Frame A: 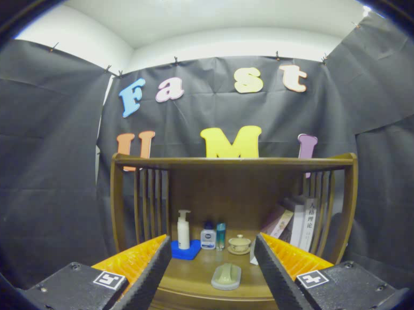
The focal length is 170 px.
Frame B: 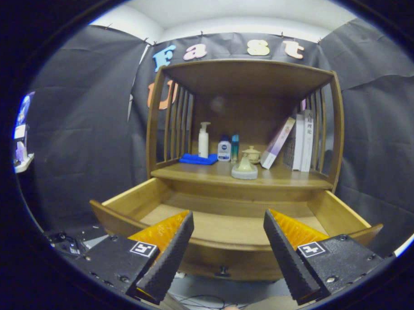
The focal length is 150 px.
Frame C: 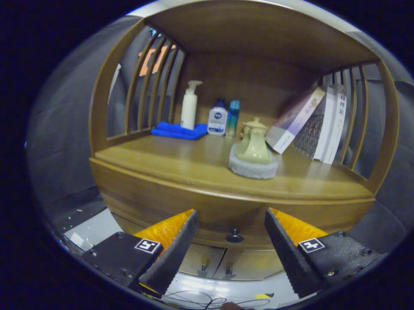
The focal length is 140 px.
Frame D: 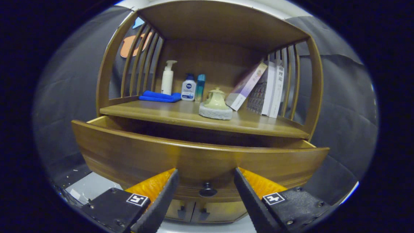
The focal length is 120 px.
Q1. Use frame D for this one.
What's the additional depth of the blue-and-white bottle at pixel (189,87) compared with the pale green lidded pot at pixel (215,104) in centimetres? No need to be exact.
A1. 24 centimeters

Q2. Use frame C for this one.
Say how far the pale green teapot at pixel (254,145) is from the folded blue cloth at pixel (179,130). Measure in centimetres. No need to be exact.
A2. 23 centimeters

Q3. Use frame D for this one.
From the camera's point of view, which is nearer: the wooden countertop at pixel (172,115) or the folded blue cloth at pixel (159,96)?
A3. the wooden countertop

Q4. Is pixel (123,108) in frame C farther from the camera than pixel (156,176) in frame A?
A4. yes

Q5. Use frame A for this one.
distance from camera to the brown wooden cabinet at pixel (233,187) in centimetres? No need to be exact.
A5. 63 centimeters

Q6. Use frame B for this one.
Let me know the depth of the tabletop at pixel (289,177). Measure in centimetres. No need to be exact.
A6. 39 centimeters

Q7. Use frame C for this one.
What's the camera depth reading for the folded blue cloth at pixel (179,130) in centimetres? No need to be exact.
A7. 36 centimeters

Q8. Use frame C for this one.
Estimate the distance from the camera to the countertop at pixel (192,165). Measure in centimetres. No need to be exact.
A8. 20 centimeters

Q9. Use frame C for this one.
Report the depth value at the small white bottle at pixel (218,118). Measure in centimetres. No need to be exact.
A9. 43 centimeters

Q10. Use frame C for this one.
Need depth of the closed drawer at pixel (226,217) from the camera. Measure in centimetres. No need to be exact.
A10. 14 centimeters

